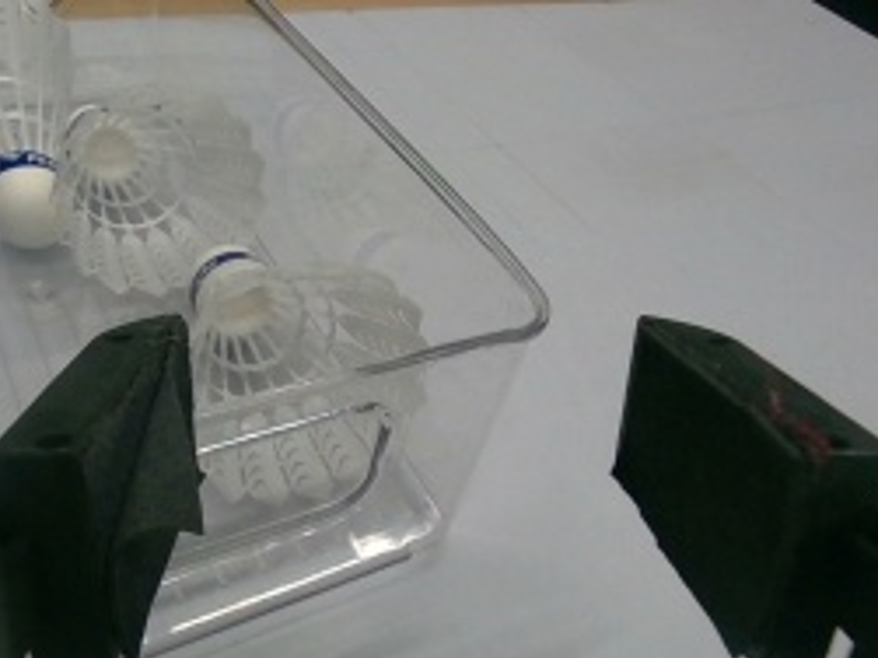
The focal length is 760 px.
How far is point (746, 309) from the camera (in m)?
0.298
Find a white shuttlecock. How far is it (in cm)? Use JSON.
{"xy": [162, 166], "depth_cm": 24.9}
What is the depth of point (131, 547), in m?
0.085
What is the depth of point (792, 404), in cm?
8.5
